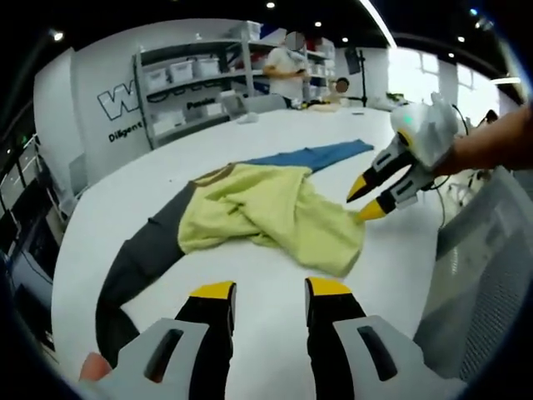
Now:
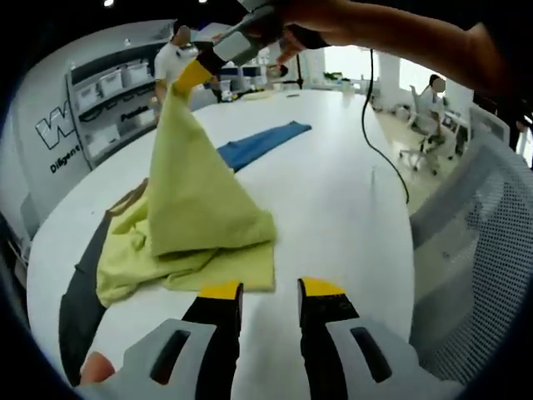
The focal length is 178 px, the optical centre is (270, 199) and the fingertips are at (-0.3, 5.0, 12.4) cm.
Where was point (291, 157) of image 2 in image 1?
[354, 171]
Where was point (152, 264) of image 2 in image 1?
[245, 225]
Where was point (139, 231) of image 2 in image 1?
[231, 200]
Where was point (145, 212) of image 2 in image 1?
[236, 187]
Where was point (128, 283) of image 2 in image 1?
[219, 236]
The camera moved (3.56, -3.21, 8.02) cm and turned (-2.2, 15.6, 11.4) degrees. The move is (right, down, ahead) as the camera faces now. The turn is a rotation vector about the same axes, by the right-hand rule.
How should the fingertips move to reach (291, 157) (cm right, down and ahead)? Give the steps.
Match in image 1: (354, 171)
Lens distortion: small
Without the rotation = (354, 171) rotated by (2.2, -15.6, -11.4) degrees = (294, 156)
Parallax in x = 294 - 291 = 3 px, too small to triangulate
Estimated depth ~ 34.1 cm
Right of the camera ~ 4.2 cm
Down from the camera ~ -8.4 cm
Offset = (right, down, depth) - fingertips = (4.2, -8.4, 34.1) - (-0.3, 5.0, 12.4) = (4.5, -13.4, 21.7) cm
Between the fingers? no
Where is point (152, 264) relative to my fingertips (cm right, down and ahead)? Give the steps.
Match in image 1: (245, 225)
Lens distortion: too large to triangulate
Estimated depth ~ 15.2 cm
Right of the camera ~ -12.8 cm
Down from the camera ~ 7.0 cm
Offset = (right, down, depth) - fingertips = (-12.8, 7.0, 15.2) - (-0.3, 5.0, 12.4) = (-12.5, 2.0, 2.8) cm
Between the fingers? no
